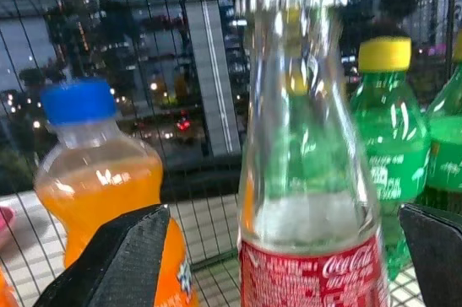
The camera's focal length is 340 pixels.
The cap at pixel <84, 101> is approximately 2 cm in width.
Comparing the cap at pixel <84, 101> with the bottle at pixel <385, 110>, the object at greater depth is the bottle.
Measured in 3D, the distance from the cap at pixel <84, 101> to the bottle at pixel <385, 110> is 16 cm.
